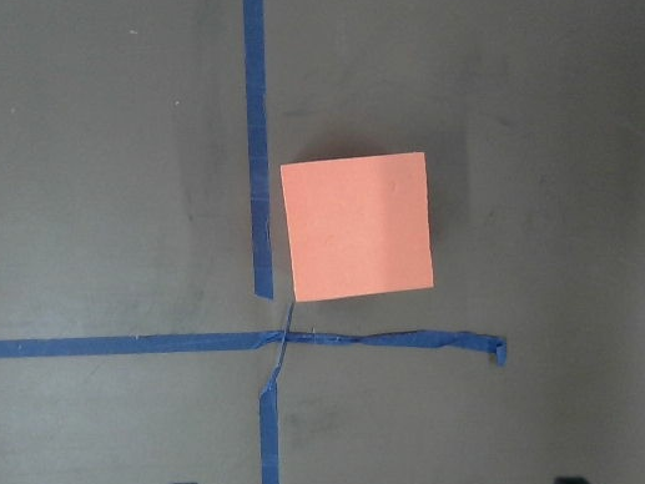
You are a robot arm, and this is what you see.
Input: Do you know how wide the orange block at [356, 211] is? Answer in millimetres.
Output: 59 mm
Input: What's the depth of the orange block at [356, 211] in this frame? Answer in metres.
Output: 0.246 m
